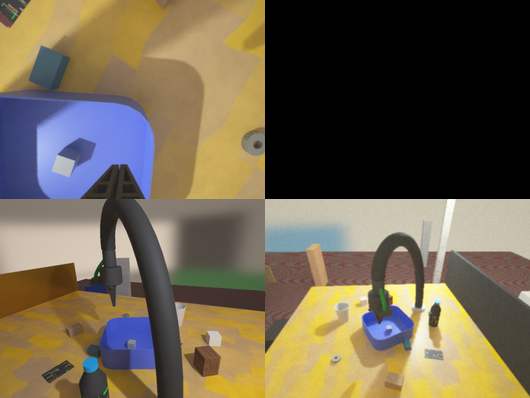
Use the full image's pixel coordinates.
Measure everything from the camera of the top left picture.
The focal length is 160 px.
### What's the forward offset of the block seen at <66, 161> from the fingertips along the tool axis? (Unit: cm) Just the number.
11.4

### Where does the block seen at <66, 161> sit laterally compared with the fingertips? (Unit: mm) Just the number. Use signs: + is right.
-87

